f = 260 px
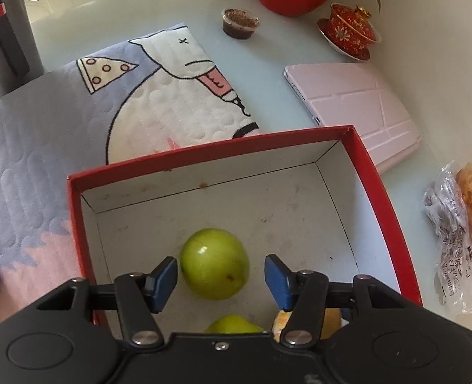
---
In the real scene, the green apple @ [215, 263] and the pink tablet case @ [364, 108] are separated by 13.0 in, point to point.
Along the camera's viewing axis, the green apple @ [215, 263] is 6.2 in out.
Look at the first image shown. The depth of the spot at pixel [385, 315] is 2.4 in.
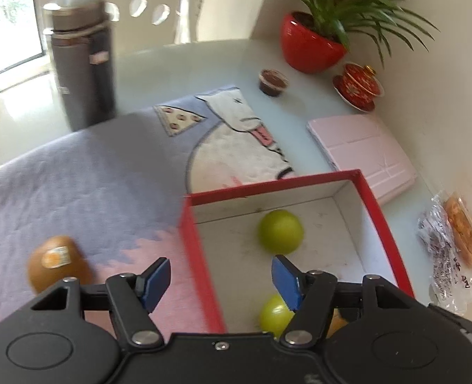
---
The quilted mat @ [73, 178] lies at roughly 10.0 in from the camera.
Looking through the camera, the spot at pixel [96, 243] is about 9.3 in away.
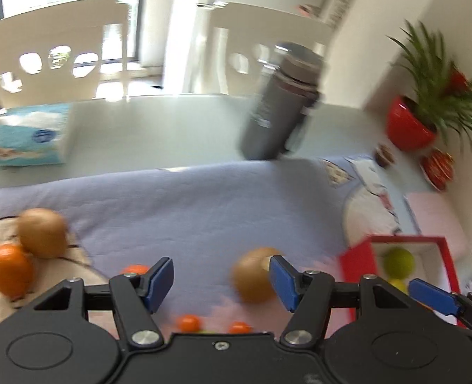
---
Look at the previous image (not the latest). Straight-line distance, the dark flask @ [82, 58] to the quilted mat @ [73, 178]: 5.3 in.
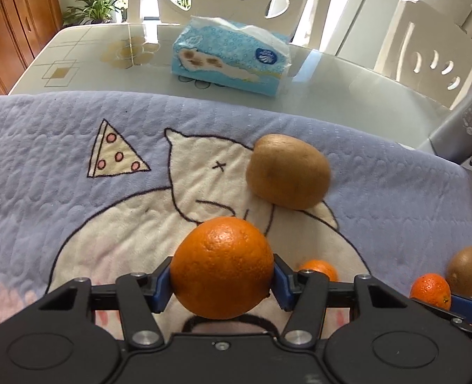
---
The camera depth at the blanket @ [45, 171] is 7.2 in.
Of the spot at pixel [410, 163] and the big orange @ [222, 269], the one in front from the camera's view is the big orange @ [222, 269].
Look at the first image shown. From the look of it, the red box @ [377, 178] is 7.5 in from the camera.
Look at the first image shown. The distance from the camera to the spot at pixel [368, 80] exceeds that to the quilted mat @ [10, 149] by 8.6 in.
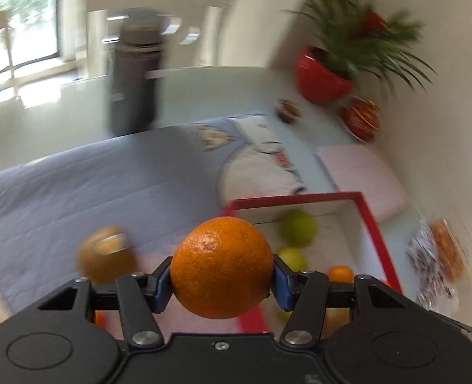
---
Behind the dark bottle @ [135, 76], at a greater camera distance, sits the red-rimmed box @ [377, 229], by 2.3 in.
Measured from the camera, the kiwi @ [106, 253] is 8.6 in away.
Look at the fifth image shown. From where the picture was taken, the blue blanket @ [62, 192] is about 10.6 in away.
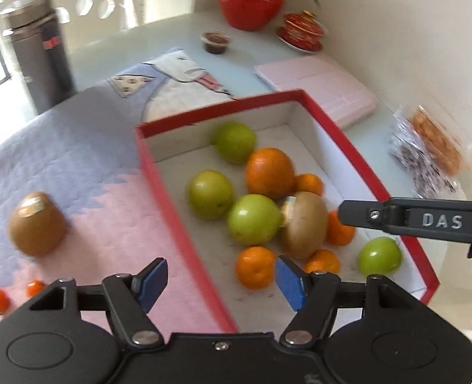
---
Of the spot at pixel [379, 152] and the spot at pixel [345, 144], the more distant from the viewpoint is the spot at pixel [379, 152].
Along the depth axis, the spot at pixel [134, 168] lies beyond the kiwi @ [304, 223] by 1.5 in.
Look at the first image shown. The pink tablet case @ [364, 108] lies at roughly 13.7 in from the camera.
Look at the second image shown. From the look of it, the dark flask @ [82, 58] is 8.5 in from the camera.
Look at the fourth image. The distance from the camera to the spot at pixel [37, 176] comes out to 7.0 in.
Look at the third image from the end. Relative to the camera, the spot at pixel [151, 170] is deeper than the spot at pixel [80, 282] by 4.7 in.
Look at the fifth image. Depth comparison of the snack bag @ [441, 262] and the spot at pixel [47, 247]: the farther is the snack bag @ [441, 262].
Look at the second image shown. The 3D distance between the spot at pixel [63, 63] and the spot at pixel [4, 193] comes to 6.5 in.
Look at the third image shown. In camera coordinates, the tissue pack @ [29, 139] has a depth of 10.9 in.
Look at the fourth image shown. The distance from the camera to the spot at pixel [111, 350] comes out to 2.0 in.
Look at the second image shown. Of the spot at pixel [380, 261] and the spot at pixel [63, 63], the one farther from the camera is the spot at pixel [380, 261].
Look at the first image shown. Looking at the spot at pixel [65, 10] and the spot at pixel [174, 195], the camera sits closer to the spot at pixel [174, 195].
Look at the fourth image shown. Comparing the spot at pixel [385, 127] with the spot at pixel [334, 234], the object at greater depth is the spot at pixel [385, 127].
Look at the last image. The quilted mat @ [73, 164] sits 10.4 in from the camera.
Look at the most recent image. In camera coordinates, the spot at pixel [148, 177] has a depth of 10.3 in.
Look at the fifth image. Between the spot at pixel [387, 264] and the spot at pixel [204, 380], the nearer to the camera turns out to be the spot at pixel [204, 380].
